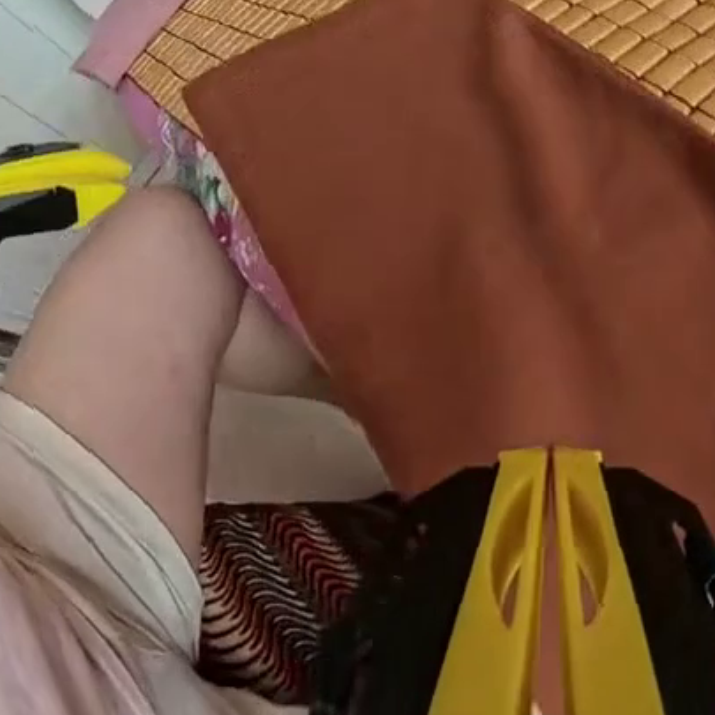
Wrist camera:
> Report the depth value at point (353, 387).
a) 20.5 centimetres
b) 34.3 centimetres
b
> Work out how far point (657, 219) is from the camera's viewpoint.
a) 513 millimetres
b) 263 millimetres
b
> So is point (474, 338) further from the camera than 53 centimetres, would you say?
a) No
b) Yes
a
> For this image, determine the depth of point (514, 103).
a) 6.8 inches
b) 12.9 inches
b
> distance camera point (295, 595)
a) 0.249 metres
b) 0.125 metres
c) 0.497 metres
c
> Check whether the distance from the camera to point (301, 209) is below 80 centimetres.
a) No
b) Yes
b
